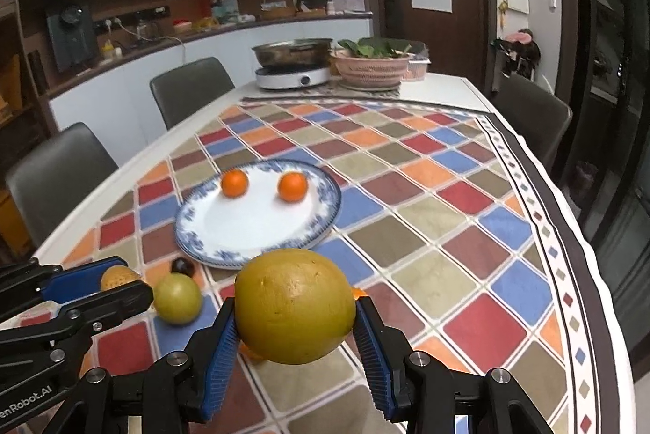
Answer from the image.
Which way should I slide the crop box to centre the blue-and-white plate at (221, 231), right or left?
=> left
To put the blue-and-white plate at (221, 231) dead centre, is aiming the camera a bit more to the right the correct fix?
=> no
